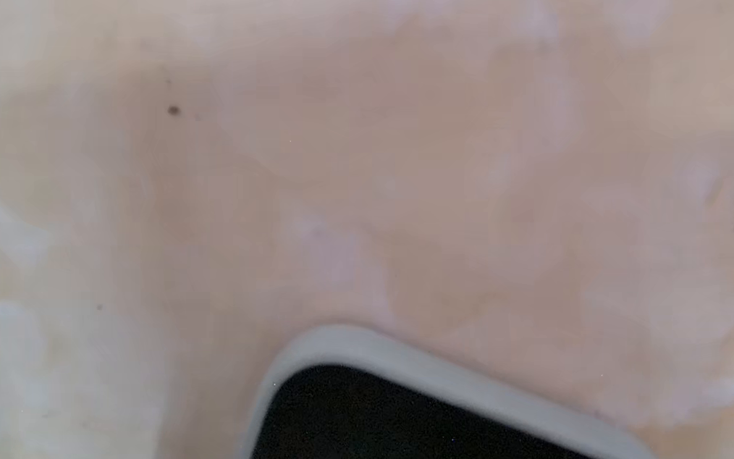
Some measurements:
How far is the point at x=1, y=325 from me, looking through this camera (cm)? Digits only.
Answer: 8.7
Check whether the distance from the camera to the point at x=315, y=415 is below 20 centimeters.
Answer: yes
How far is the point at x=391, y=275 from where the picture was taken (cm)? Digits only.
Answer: 8.2
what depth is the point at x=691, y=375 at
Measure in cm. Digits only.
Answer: 8.2
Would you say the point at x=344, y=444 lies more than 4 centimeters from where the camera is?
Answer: yes
